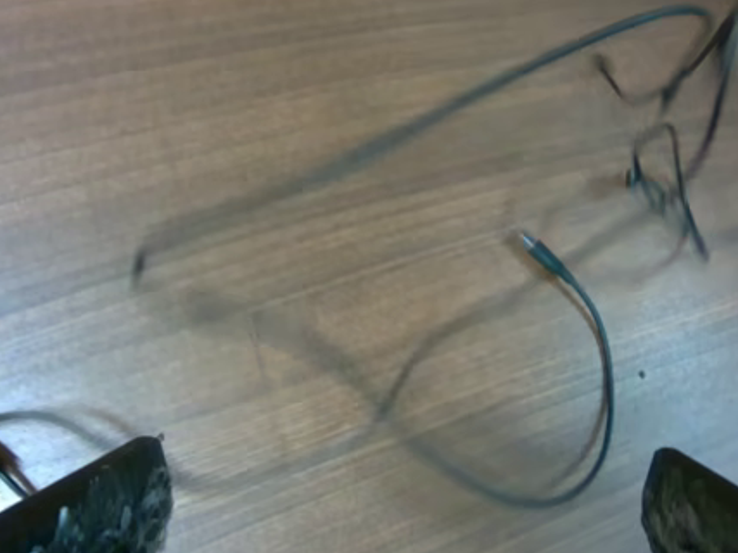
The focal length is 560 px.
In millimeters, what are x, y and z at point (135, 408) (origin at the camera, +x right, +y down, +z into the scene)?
(-131, 75, 329)

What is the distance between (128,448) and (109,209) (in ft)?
0.998

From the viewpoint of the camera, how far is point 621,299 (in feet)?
1.287

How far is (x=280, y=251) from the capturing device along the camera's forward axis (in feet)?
1.205

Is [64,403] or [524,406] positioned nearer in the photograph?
[64,403]

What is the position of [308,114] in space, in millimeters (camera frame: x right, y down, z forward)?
(-42, -114, 399)

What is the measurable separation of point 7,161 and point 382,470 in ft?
0.974

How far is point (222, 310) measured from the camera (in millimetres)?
351

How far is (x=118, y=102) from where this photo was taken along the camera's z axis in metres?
0.381

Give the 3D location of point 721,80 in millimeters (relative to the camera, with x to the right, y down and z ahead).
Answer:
(313, -174, 469)

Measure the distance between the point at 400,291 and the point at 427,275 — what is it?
0.073 feet

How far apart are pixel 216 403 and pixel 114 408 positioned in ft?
0.180

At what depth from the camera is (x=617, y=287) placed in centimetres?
39.5

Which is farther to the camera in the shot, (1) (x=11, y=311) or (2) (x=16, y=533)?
(1) (x=11, y=311)

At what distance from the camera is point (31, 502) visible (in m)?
0.073

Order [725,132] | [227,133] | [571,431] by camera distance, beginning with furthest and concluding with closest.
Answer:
[725,132], [227,133], [571,431]

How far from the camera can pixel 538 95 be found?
0.433 m

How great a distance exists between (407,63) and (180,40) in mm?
162

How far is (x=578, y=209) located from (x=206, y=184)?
0.867 feet

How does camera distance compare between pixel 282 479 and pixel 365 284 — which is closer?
pixel 282 479

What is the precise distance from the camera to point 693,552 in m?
0.077

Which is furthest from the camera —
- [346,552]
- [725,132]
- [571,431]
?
[725,132]

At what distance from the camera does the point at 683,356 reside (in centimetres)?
38.6
